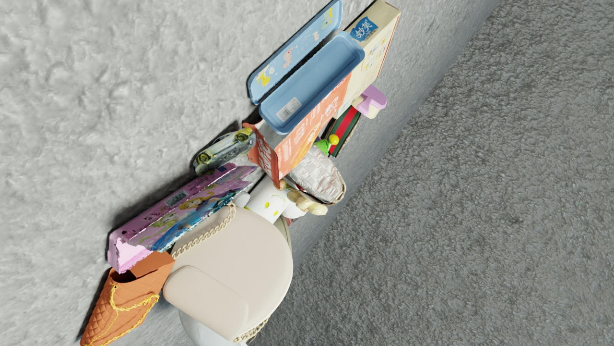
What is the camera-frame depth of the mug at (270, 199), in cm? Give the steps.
Edge pixels: (252, 189), (283, 210)
Actual size across the line of sight ≈ 8.3 cm
Size in the image = √((283 - 252)² + (210 - 189)²) = 37 px
Focal length ≈ 440 px
Depth = focal length · actual size / size in the image = 440 · 8.3 / 37 = 98.7 cm
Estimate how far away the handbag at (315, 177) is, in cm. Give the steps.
Edge pixels: (301, 160), (344, 196)
Actual size across the line of sight ≈ 11.4 cm
Size in the image = √((344 - 301)² + (196 - 160)²) = 56 px
Depth = focal length · actual size / size in the image = 440 · 11.4 / 56 = 89.6 cm
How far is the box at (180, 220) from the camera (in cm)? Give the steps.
Edge pixels: (108, 262), (258, 166)
Actual size across the line of sight ≈ 25.8 cm
Size in the image = √((258 - 108)² + (262 - 166)²) = 178 px
Depth = focal length · actual size / size in the image = 440 · 25.8 / 178 = 63.8 cm
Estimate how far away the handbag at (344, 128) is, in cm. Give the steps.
Edge pixels: (356, 110), (329, 155)
Actual size across the line of sight ≈ 14.2 cm
Size in the image = √((356 - 329)² + (155 - 110)²) = 52 px
Depth = focal length · actual size / size in the image = 440 · 14.2 / 52 = 120.2 cm
